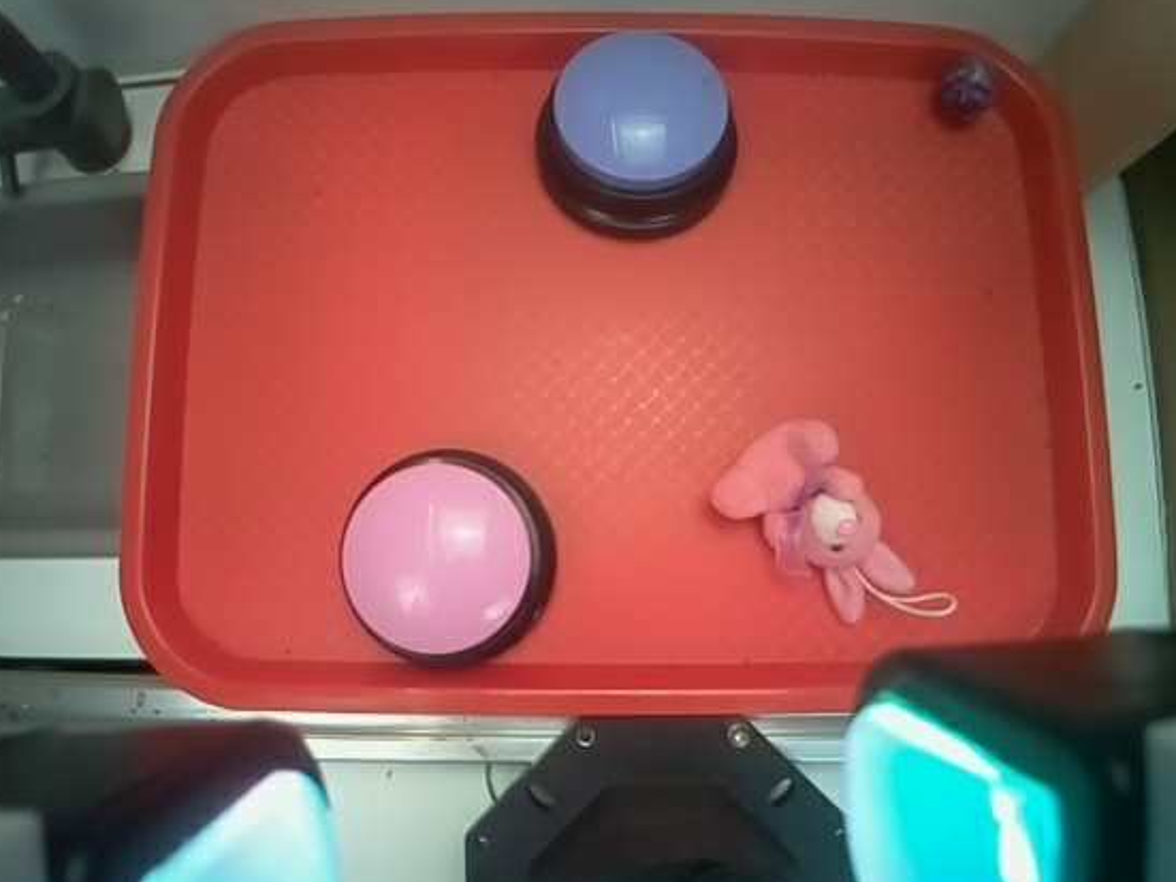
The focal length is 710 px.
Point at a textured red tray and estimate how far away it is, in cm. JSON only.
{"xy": [274, 265], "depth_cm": 30.3}
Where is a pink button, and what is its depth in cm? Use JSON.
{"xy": [447, 556], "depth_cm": 25.8}
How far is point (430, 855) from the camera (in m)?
0.286
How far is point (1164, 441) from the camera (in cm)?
30.2
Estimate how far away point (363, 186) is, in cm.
30.7
